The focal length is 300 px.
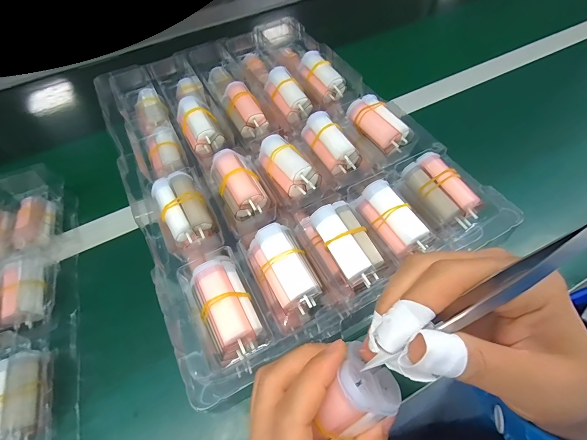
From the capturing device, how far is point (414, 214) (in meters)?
0.238

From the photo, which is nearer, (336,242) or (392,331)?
(392,331)

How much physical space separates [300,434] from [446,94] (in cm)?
116.3

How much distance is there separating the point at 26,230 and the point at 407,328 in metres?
0.397

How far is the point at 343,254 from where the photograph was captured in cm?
22.9

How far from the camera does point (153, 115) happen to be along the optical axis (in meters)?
0.382

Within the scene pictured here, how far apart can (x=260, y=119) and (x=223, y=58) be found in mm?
166

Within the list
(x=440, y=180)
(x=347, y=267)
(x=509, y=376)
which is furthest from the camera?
(x=440, y=180)

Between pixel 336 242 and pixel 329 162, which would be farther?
pixel 329 162

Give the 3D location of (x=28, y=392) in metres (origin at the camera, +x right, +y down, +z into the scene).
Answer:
(-0.217, 0.141, 0.239)

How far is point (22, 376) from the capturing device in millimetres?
240

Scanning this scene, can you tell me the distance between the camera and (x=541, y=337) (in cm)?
13.1

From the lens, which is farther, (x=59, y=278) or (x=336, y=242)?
(x=59, y=278)

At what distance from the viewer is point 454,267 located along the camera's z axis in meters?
0.132

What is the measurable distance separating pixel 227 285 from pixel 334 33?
6.485 feet

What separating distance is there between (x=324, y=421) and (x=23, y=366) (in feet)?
0.847

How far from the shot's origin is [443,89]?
3.378 feet

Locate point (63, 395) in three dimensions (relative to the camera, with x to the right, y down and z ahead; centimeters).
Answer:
(-20.6, 15.7, 26.2)

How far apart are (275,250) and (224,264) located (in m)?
0.042

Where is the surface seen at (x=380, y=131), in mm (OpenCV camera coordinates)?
(85, -87, 294)

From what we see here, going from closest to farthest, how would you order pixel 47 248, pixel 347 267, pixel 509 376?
pixel 509 376 → pixel 347 267 → pixel 47 248

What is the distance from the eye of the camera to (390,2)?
1.520 metres

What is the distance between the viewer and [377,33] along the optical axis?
5.687 ft
